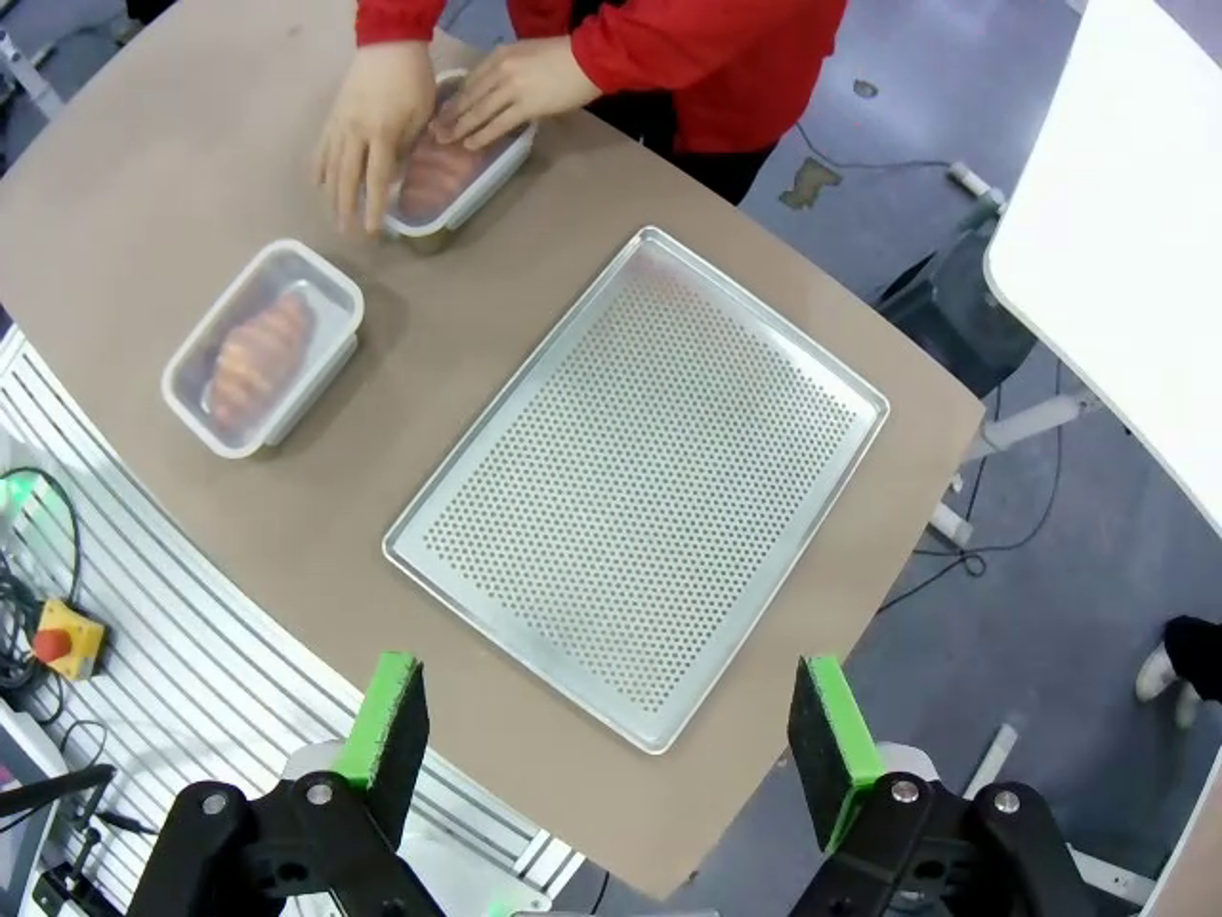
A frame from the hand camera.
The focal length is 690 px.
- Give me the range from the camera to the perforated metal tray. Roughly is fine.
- Roughly 61cm.
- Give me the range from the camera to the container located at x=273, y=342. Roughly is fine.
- Roughly 58cm.
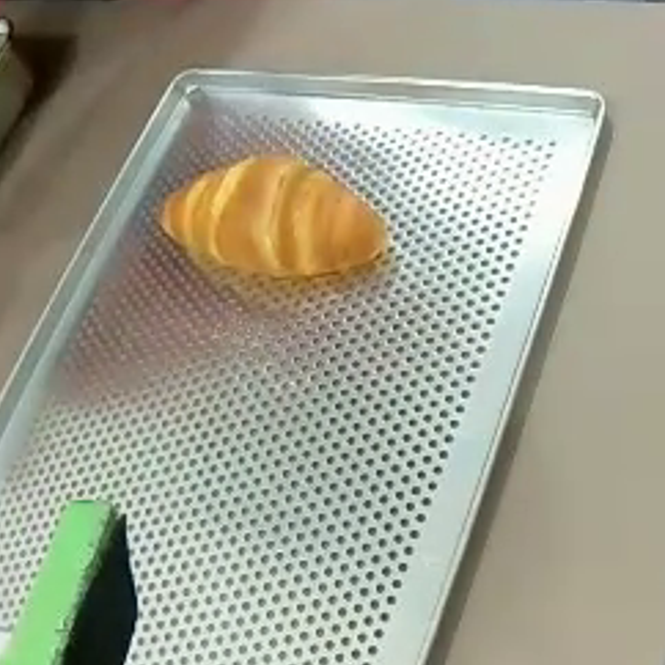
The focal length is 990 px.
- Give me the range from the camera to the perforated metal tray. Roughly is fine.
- Roughly 50cm.
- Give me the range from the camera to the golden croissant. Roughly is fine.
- Roughly 53cm.
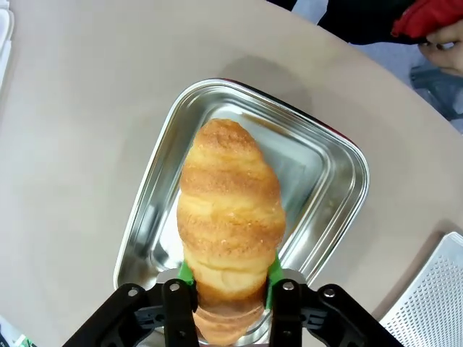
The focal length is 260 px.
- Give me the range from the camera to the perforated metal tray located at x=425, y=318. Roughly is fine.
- Roughly 23cm.
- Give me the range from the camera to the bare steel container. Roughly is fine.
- Roughly 19cm.
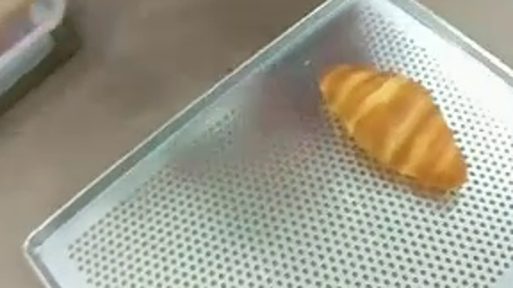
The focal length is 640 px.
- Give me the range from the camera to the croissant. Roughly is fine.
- Roughly 48cm.
